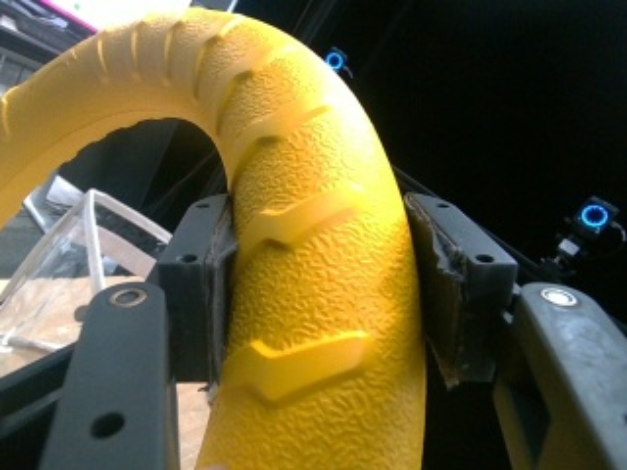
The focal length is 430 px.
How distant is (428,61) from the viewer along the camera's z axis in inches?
54.06

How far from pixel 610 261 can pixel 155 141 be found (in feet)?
5.177

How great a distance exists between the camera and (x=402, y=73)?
55.70 inches

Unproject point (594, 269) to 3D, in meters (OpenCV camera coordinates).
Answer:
(0.715, 0.088, 1.116)

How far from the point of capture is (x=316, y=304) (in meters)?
0.079

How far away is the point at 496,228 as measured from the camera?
1.223 metres

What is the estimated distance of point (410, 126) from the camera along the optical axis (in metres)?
1.370

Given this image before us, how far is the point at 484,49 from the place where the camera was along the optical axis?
1.281 m

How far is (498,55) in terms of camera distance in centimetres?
125.7

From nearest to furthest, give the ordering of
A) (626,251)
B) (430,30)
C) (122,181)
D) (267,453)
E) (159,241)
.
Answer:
(267,453) < (159,241) < (626,251) < (430,30) < (122,181)

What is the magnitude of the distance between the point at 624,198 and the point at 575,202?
4.02 inches

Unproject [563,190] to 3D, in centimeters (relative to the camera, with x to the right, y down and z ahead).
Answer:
(65.4, -11.6, 114.6)

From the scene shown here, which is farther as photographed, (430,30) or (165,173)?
(165,173)

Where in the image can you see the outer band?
(318,294)

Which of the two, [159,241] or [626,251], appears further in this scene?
[626,251]

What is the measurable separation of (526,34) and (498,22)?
0.094m

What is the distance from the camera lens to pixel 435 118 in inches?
52.37

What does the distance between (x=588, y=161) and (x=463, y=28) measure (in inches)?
21.69
